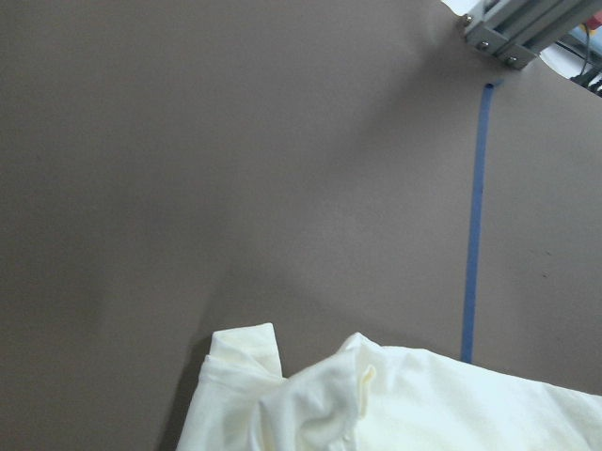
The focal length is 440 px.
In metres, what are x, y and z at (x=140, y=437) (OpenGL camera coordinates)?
(-0.080, -0.105, -0.218)

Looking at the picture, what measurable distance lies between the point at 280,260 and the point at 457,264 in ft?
0.458

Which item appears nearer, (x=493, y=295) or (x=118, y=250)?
(x=118, y=250)

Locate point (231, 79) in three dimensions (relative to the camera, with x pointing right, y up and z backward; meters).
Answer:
(-0.047, 0.100, -0.294)

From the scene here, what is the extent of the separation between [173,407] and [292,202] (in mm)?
139

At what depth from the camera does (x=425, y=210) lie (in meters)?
0.327

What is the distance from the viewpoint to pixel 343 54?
336 mm

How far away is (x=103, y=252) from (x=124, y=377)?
0.218ft

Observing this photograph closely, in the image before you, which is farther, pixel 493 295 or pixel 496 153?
pixel 496 153

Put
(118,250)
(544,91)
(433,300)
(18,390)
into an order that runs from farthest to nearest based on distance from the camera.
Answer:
(544,91), (433,300), (118,250), (18,390)

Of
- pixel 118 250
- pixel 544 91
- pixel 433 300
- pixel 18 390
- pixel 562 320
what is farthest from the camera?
pixel 544 91

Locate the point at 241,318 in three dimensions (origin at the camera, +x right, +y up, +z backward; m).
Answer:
(-0.035, -0.052, -0.254)

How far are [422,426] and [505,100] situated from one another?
289 millimetres

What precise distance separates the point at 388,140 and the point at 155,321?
0.685ft

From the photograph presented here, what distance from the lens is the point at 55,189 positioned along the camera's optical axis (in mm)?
235

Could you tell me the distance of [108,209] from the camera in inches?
9.54

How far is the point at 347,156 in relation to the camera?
312 mm

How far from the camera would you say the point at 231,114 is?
11.29 inches

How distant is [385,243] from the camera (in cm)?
30.6

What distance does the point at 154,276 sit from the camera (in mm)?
242

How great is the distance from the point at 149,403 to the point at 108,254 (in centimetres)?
8.1

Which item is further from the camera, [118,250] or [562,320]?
[562,320]

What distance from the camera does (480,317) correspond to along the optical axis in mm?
321
